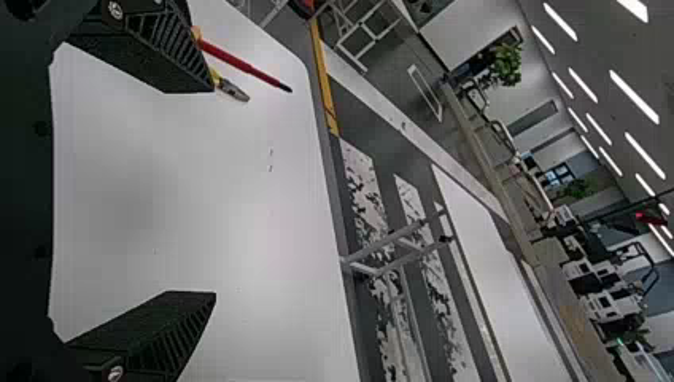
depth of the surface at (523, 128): 10.26 m
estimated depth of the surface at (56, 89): 0.37 m
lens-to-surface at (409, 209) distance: 2.95 m
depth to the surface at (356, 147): 2.77 m
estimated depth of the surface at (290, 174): 0.62 m
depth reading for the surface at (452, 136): 6.13 m
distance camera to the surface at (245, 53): 0.71 m
